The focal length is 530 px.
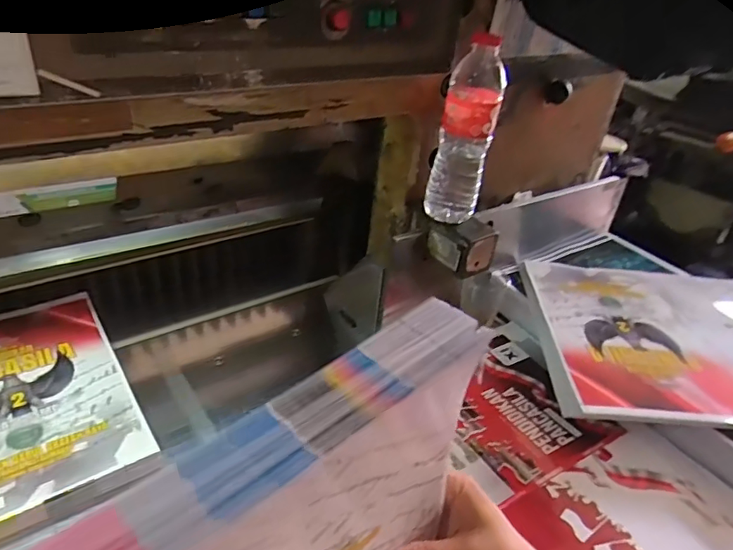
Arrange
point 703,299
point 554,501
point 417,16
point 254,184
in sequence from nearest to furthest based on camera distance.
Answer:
point 417,16 → point 554,501 → point 254,184 → point 703,299

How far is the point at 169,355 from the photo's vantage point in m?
0.873

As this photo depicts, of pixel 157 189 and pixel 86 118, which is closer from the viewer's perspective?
pixel 86 118

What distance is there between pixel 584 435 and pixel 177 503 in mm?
558

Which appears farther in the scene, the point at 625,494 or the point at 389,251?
the point at 389,251

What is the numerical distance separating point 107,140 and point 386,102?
0.968 ft

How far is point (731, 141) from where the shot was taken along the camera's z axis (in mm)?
1513

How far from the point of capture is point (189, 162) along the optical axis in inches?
22.62

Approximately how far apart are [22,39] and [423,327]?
30.1cm

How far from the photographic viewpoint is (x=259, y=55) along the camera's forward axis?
1.430 feet

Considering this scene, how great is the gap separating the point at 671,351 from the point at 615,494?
8.39 inches

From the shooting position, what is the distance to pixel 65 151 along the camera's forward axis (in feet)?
1.426

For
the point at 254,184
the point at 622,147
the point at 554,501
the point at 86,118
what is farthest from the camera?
the point at 622,147

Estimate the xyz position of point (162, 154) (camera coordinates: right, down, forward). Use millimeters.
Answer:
(-211, -125, 549)

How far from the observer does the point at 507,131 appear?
0.746m

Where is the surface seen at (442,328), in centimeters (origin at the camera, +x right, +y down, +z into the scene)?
(4.3, 3.0, 29.8)

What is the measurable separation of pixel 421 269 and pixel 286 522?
51.8cm

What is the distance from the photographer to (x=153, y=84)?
40.1 cm

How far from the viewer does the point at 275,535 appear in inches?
9.24

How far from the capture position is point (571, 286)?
79.5 centimetres

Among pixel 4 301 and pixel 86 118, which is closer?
pixel 86 118

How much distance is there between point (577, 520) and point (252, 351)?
44.0 centimetres

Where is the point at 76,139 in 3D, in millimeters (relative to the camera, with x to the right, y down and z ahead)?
(-239, -112, 436)
